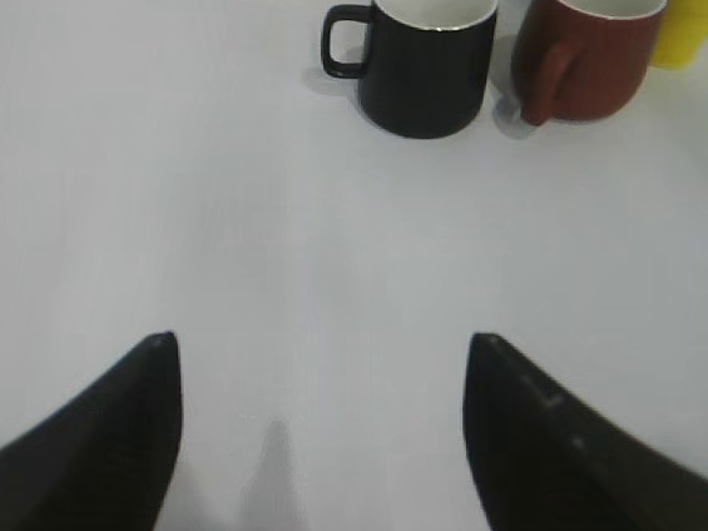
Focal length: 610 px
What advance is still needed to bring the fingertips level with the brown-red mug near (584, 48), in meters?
Roughly 0.301 m.

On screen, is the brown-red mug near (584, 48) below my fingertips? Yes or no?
No.

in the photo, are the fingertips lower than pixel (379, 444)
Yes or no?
No.

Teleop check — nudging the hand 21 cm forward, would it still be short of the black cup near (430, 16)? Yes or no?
yes

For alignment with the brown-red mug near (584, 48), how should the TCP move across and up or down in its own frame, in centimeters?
It's 17.0 cm to the right and 2.9 cm up.

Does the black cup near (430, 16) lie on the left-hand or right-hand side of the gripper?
The answer is right.

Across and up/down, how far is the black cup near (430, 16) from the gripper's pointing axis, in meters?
In the gripper's frame, pointing the fingers straight at the black cup near (430, 16) calls for a shift of 0.083 m to the right and 0.045 m up.

